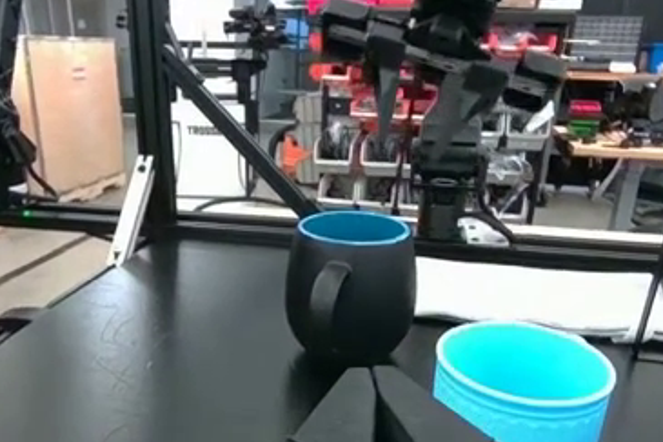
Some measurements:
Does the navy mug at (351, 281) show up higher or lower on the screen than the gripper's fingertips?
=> higher
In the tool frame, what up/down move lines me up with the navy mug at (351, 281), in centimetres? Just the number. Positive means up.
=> -9
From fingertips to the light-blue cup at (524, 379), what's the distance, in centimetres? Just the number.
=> 25
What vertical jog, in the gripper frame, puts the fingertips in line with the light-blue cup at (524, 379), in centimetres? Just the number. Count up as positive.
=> -11
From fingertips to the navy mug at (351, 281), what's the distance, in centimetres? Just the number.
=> 31
